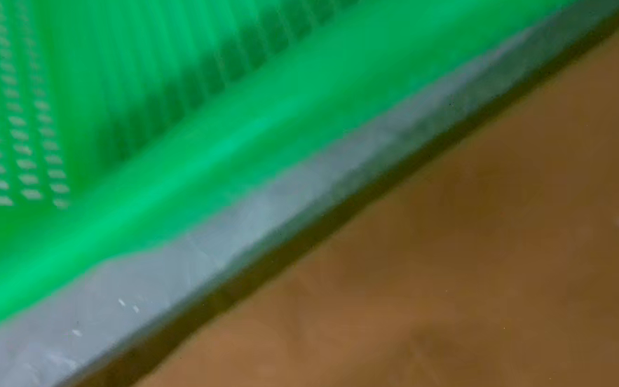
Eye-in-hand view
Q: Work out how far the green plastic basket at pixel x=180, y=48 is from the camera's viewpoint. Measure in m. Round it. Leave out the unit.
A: 0.23
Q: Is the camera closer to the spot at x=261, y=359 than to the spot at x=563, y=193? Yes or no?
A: no
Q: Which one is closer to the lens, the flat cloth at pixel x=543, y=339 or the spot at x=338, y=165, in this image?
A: flat cloth at pixel x=543, y=339
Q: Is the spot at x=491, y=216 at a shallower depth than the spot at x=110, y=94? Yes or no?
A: yes
